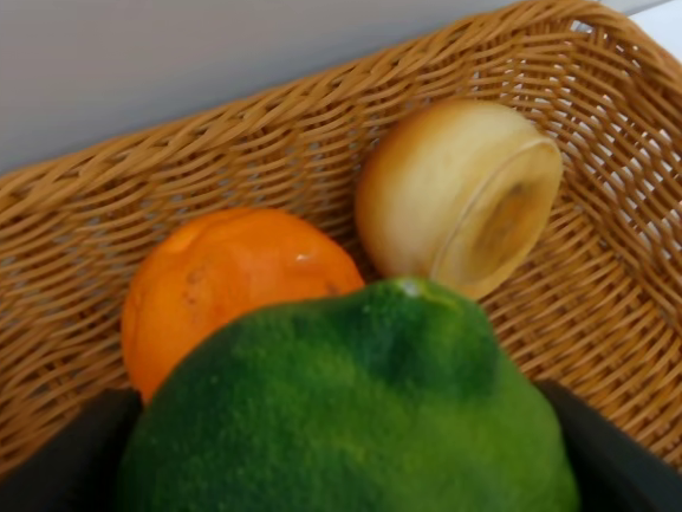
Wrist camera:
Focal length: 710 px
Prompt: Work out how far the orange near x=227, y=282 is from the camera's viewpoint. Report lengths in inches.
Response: 7.4 inches

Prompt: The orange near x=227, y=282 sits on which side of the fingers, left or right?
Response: Left

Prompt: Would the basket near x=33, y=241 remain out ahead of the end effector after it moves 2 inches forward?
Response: Yes

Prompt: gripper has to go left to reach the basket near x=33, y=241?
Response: Yes

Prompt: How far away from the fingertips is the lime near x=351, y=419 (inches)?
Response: 1.8 inches

